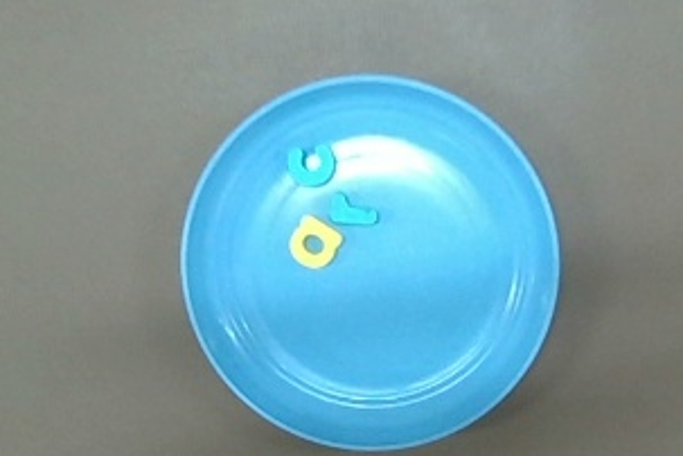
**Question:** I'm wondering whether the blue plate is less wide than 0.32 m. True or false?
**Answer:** true

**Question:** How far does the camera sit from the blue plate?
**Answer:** 0.472 m

